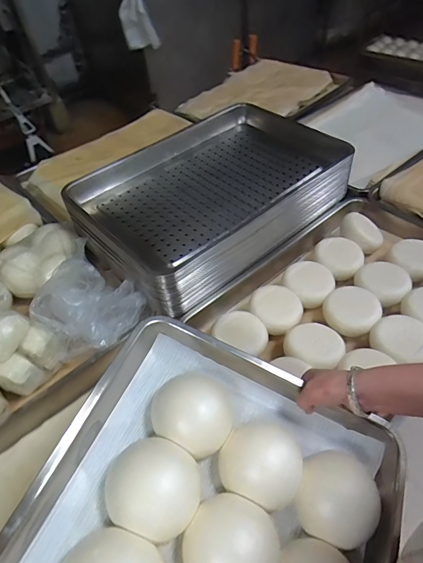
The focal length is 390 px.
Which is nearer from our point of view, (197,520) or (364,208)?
(197,520)

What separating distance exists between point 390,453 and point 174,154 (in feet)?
2.690

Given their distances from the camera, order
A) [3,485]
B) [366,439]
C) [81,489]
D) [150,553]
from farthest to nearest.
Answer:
[3,485]
[366,439]
[81,489]
[150,553]

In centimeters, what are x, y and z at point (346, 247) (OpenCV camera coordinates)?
(28.8, -7.3, 83.1)

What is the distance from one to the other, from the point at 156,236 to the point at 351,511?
58.7 centimetres

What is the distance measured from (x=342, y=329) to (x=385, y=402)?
0.281 metres

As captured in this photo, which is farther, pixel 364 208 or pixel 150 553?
pixel 364 208

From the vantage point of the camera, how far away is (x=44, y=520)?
16.32 inches

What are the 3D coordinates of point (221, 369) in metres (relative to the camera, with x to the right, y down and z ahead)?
(0.015, 0.126, 0.559)

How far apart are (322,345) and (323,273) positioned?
0.176 m

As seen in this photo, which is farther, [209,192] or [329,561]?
[209,192]

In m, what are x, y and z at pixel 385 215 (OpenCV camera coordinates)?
(0.411, -0.156, 0.922)

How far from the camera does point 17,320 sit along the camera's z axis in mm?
684

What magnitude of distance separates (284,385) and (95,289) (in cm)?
40.6

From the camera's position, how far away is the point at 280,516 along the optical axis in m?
0.480

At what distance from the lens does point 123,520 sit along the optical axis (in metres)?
0.411

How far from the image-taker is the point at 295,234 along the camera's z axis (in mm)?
909

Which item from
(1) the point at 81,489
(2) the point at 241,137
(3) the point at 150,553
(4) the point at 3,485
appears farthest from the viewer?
(2) the point at 241,137

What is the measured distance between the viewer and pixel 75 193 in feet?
2.941

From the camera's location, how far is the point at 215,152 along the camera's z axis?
40.98 inches

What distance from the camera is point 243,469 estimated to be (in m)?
0.464

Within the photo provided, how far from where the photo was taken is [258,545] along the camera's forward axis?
0.419m

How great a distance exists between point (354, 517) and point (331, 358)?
265 millimetres
